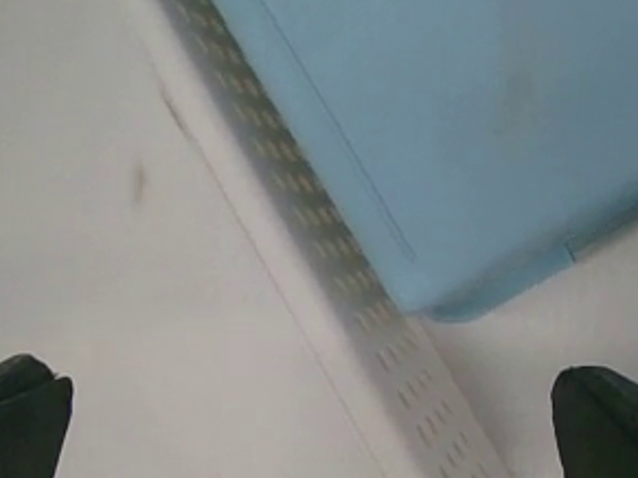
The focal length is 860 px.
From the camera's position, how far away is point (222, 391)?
0.296 m

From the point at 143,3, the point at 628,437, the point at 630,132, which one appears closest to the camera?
the point at 628,437

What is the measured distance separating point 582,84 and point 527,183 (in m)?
0.034

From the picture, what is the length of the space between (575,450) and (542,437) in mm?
220

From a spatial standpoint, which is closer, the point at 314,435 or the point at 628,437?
the point at 628,437

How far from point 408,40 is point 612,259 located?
0.423 ft

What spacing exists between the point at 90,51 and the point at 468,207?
143mm

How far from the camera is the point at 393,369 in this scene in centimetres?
31.5

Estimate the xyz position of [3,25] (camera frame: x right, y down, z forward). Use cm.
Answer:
(-11.5, -7.8, 31.5)

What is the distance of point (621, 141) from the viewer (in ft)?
0.861

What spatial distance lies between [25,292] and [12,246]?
0.058ft

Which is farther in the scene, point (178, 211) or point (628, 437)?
point (178, 211)

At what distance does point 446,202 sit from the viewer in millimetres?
277

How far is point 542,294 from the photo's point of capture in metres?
0.347

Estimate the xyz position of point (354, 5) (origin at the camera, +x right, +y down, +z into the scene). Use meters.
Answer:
(0.011, -0.076, 0.283)

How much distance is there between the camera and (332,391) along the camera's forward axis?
0.286m

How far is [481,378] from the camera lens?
1.165ft

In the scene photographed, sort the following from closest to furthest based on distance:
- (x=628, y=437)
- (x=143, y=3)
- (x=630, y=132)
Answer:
1. (x=628, y=437)
2. (x=630, y=132)
3. (x=143, y=3)

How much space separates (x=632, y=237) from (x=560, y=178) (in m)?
0.087

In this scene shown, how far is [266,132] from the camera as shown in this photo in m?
0.312

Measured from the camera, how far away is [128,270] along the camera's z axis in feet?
0.996

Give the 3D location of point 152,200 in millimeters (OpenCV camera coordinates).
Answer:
(-58, -13, 300)

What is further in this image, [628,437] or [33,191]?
[33,191]
